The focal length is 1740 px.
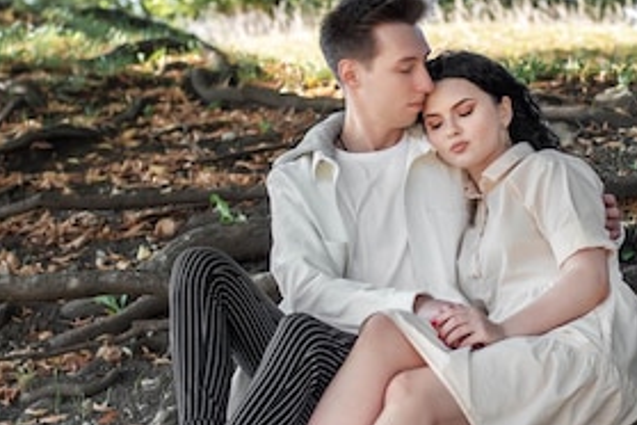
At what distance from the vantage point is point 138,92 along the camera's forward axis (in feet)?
37.1

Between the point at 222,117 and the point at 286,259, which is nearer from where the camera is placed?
the point at 286,259

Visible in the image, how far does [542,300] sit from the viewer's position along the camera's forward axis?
5.57 meters

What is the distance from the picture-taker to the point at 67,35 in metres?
13.3

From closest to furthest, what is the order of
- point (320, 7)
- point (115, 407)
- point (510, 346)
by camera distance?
point (510, 346)
point (115, 407)
point (320, 7)

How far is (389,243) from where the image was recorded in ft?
19.8

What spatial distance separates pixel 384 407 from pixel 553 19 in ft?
39.0

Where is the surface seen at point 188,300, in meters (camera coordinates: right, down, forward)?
(-0.43, 0.29, 5.78)

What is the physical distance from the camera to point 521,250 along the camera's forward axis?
583 cm

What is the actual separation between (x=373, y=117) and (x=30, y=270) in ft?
10.3

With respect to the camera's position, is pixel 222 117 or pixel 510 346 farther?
pixel 222 117

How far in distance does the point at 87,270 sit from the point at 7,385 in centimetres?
66

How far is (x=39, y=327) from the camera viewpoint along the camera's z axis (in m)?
8.17

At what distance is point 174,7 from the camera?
29736 mm

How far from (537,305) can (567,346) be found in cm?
18

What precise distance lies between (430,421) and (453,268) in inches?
30.3

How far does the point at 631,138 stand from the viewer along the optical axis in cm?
921

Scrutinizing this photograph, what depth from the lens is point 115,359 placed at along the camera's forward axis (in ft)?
25.0

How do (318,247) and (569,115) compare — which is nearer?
(318,247)

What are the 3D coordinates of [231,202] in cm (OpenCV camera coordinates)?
(-44, -5, 889)

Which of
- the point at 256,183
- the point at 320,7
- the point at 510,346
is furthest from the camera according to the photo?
the point at 320,7

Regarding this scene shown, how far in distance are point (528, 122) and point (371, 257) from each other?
2.37 feet

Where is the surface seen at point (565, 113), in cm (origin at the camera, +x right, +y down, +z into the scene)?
(136, -55, 952)
